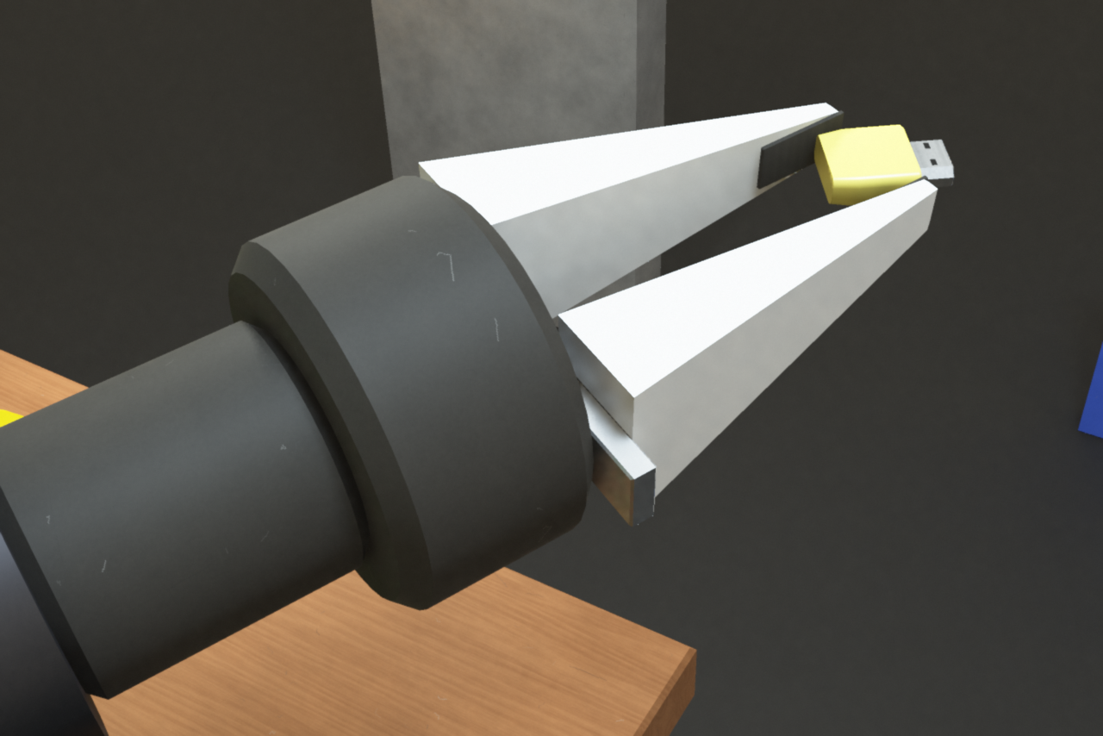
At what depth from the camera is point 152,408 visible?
0.255 metres

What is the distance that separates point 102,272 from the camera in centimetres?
181.8

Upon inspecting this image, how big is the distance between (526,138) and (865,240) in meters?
1.261

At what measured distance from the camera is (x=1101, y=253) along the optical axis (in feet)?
5.834

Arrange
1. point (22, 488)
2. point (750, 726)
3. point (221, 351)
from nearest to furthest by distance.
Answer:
point (22, 488) < point (221, 351) < point (750, 726)

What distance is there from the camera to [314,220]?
0.901 ft

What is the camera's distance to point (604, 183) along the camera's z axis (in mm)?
312

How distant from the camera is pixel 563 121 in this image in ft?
4.929

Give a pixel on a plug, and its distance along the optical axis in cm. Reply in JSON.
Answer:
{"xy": [876, 163], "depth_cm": 33.1}

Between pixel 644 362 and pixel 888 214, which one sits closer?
pixel 644 362

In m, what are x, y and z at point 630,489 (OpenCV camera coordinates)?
(0.015, 0.023, 0.269)

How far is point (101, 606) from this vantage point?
244mm

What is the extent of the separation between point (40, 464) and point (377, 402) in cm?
6.0

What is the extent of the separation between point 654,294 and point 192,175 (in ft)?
5.924

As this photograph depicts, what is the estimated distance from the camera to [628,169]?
12.45 inches

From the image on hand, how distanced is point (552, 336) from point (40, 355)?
1.554 meters

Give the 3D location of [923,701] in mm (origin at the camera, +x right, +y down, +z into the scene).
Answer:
(335, 300, 1267)

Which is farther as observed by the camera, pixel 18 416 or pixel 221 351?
pixel 18 416
